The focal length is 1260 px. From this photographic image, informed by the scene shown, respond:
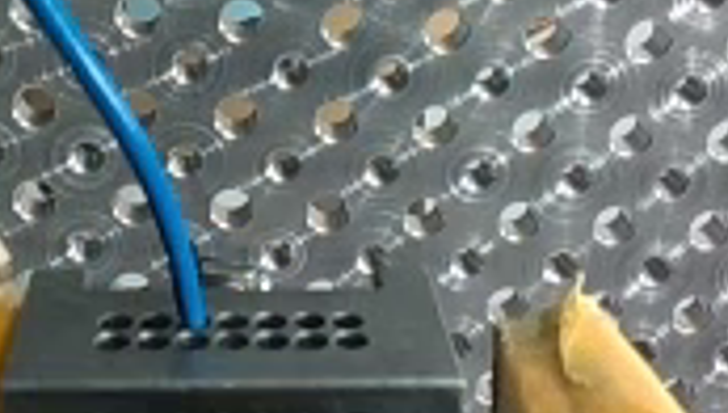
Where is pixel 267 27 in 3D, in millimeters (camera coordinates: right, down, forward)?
(-19, -35, 247)

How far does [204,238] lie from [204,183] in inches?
0.50

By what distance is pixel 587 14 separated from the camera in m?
0.25

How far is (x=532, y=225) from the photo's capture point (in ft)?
0.89

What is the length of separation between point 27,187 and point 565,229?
0.370ft

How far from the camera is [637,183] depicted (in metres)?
0.27

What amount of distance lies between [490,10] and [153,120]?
0.231 feet

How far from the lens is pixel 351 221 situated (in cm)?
26.5

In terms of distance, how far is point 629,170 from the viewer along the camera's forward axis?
267 mm

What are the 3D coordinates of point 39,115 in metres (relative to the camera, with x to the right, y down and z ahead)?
(-0.066, -0.018, 0.252)

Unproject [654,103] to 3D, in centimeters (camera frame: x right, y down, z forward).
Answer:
(5.9, -2.1, 26.2)

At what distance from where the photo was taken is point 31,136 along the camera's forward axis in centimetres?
25.0

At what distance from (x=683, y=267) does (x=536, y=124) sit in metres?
0.05

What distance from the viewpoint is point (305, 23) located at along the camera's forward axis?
0.25m

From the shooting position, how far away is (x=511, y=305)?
279 mm

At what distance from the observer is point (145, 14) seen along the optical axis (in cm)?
24.6

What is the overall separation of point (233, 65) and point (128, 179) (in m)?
0.03

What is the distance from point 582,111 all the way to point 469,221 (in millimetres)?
32
